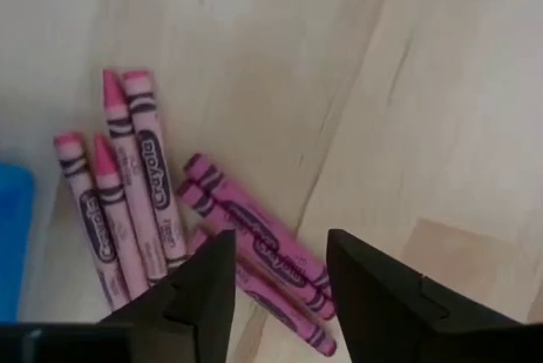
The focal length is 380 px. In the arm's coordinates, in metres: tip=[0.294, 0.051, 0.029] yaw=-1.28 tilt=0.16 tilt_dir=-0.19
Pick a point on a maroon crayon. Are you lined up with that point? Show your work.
Maroon crayon: at (253, 247)
Spot straight below the gripper: (270, 202)
Error right in the image ≈ -0.007 m
Error up in the image ≈ -0.016 m
Image right, in the arm's axes = (cos(yaw), sin(yaw)) = (cos(-1.28), sin(-1.28)) = (0.287, -0.958)
Image up, in the arm's axes = (-sin(yaw), cos(yaw)) = (0.958, 0.287)
Move = error right × image right + error up × image up = -0.007 × (0.287, -0.958) + (-0.016) × (0.958, 0.287) = (-0.017, 0.002) m
Target = tip + move = (0.294, 0.051) + (-0.017, 0.002) = (0.277, 0.053) m
Length of the move = √((-0.017)² + 0.002²) = 0.017 m
Lined up (within 0.02 m)? 0.017 < 0.02, so yes
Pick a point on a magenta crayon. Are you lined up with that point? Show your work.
Magenta crayon: at (115, 100)
Spot straight below the gripper: (270, 202)
Error right in the image ≈ -0.053 m
Error up in the image ≈ 0.039 m
Image right, in the arm's axes = (cos(yaw), sin(yaw)) = (cos(-1.28), sin(-1.28)) = (0.287, -0.958)
Image up, in the arm's axes = (-sin(yaw), cos(yaw)) = (0.958, 0.287)
Move = error right × image right + error up × image up = -0.053 × (0.287, -0.958) + 0.039 × (0.958, 0.287) = (0.022, 0.062) m
Target = tip + move = (0.294, 0.051) + (0.022, 0.062) = (0.316, 0.113) m
Length of the move = √(0.022² + 0.062²) = 0.066 m
Lined up (within 0.02 m)? 0.066 ≥ 0.02, so no
